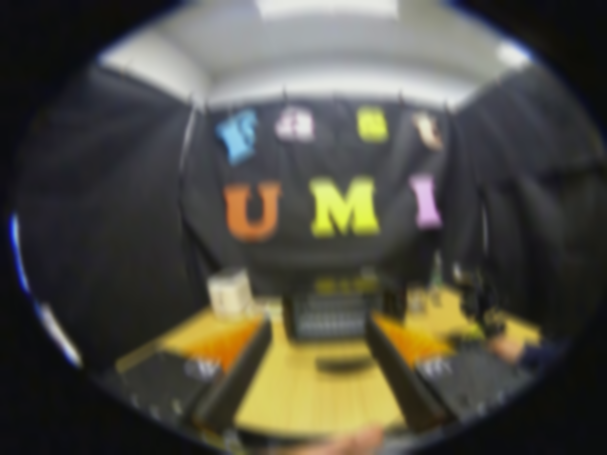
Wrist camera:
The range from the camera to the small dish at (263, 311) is 719 mm.
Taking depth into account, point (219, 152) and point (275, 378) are 1201 mm apart.
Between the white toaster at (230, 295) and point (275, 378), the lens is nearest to point (275, 378).
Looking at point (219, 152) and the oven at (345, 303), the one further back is point (219, 152).
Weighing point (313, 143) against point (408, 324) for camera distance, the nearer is point (408, 324).
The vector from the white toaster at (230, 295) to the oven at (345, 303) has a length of 414 mm.
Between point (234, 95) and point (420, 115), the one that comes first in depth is point (420, 115).
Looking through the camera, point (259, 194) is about 1007 mm away.
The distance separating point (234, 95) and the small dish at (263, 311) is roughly 1571 mm.
